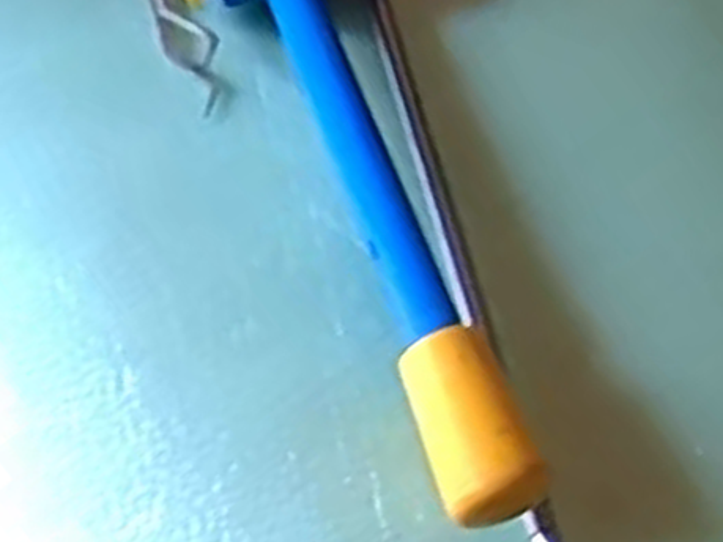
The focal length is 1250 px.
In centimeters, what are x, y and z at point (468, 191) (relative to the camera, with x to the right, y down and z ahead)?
(2.4, -1.8, 28.2)

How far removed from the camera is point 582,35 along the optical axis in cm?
31.7

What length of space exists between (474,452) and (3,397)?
9.7 cm

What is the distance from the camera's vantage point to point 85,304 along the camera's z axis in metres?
0.268

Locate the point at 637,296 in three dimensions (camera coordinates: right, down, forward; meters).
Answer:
(0.061, 0.006, 0.270)

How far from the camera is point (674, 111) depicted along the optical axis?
0.986 feet

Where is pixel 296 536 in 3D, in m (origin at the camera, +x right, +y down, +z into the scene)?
(-0.012, 0.051, 0.245)

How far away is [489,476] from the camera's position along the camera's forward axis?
0.225 meters

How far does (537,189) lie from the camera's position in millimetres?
285

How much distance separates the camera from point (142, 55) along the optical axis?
307 mm

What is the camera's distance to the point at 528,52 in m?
0.311

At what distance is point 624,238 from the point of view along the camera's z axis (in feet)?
0.912

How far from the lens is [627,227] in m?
0.280
